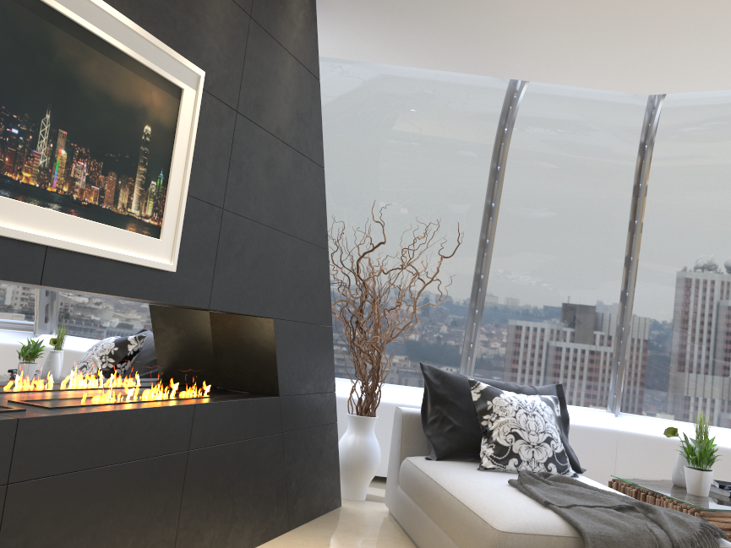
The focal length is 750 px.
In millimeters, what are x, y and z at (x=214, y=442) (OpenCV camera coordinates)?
(-670, 745, 3358)

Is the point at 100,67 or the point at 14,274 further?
the point at 100,67

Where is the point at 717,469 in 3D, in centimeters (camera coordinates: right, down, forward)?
(260, 144, 545)

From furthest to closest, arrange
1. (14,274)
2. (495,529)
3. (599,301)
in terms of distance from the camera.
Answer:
(599,301)
(495,529)
(14,274)

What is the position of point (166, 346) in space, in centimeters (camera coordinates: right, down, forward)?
(-94, 35, 360)

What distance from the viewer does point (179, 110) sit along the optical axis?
288cm

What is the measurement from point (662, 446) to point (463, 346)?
1739 mm

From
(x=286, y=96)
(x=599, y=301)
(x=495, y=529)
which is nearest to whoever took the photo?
(x=495, y=529)

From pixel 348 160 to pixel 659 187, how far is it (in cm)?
251

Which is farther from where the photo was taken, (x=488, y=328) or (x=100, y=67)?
(x=488, y=328)

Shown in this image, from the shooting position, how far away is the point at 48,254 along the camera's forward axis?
2334mm

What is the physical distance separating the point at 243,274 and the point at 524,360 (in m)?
3.54

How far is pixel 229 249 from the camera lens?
3.33 meters

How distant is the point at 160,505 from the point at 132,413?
46cm

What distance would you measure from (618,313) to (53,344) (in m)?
4.70

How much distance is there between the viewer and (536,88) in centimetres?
563

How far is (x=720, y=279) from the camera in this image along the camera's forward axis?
578 centimetres

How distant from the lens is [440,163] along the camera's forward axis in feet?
19.8

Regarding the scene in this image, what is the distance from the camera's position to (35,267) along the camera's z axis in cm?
229

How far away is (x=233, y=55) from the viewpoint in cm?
322

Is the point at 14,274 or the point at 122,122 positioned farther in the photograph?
the point at 122,122

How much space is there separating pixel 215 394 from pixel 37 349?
39.3 inches

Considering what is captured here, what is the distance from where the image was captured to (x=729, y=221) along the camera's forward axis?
5.68 m
